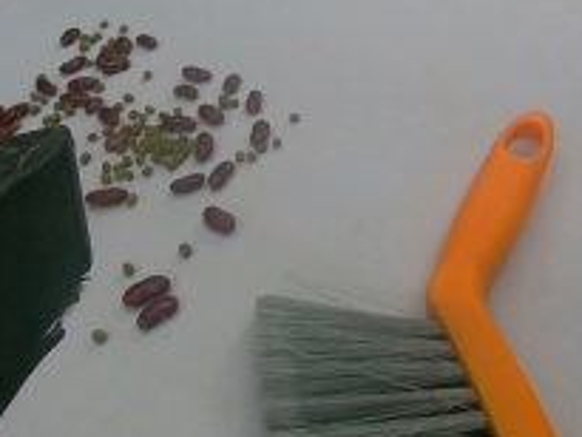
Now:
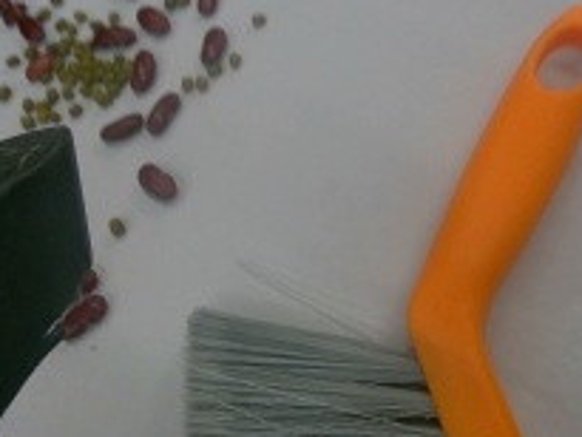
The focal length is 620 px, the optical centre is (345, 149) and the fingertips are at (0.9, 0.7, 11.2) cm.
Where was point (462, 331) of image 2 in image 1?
[471, 298]
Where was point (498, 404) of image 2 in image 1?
[502, 345]
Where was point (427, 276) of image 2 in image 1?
[441, 267]
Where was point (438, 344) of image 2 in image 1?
[454, 307]
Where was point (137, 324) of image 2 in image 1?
[204, 319]
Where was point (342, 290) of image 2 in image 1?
[371, 290]
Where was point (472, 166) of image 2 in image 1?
[466, 203]
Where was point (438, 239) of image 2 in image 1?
[446, 247]
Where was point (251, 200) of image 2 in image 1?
[296, 232]
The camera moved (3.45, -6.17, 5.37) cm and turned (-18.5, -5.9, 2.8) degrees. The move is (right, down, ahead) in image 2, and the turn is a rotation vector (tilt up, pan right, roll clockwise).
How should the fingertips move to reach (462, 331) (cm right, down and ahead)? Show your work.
Same point in image 1: (471, 298)
Lens distortion: small
Without the rotation = (471, 298) rotated by (18.5, 5.9, -2.8) degrees = (538, 88)
Shift in y = 88 − 331 = -243 px
Pixels from centre = 88 − 149 = -61 px
Depth = (focal length × move down − pixels from centre × move ahead) / shift = (620 × (-6.17) − (-61) × 5.37) / (-243) = (-3825.4 − (-327.57)) / (-243) = -3497.83 / (-243) = 14.4 cm
Right of the camera = (x − centre x) × depth / focal length = (462 − 345) × 14.4 / 620 = 2.7 cm
Down from the camera = (y − centre y) × depth / focal length = (331 − 149) × 14.4 / 620 = 4.2 cm
Offset = (right, down, depth) − fingertips = (2.7, 4.2, 14.4) − (0.9, 0.7, 11.2) = (1.8, 3.5, 3.2) cm
Between the fingers? no
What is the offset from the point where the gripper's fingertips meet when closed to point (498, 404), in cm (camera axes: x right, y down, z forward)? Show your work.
Same point in image 1: (502, 345)
Lens distortion: small
Without the rotation = (502, 345) rotated by (18.5, 5.9, -2.8) degrees = (568, 132)
Shift in y = 132 − 404 = -272 px
Pixels from centre = 132 − 149 = -17 px
Depth = (focal length × move down − pixels from centre × move ahead) / shift = (620 × (-6.17) − (-17) × 5.37) / (-272) = (-3825.4 − (-91.29)) / (-272) = -3734.11 / (-272) = 13.7 cm
Right of the camera = (x − centre x) × depth / focal length = (498 − 345) × 13.7 / 620 = 3.4 cm
Down from the camera = (y − centre y) × depth / focal length = (404 − 149) × 13.7 / 620 = 5.6 cm
Offset = (right, down, depth) − fingertips = (3.4, 5.6, 13.7) − (0.9, 0.7, 11.2) = (2.5, 4.9, 2.5) cm
Between the fingers? no
